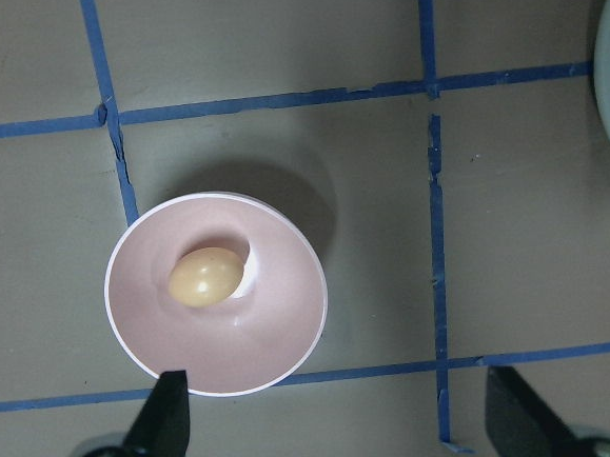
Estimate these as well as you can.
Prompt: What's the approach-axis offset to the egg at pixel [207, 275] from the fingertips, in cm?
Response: 19.5

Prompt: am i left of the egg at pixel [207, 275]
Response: No

